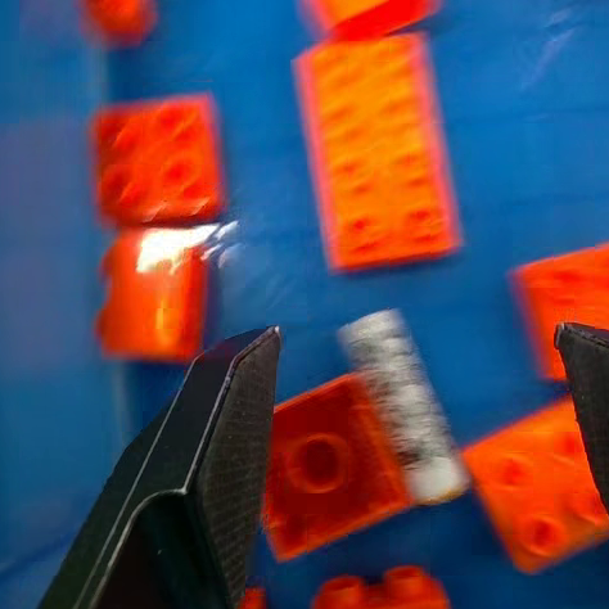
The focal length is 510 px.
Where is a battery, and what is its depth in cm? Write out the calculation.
Location: (401, 405)
Opposite edges: (365, 315), (445, 500)
Size in the image = sqrt((445 - 365)^2 + (500 - 315)^2) = 202 px
True size: about 4.6 cm
Distance from the camera = focal length * true size / size in the image = 510 * 4.6 / 202 = 11.6 cm
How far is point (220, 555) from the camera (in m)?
0.065
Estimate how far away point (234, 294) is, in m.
0.131
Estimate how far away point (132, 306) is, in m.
0.119
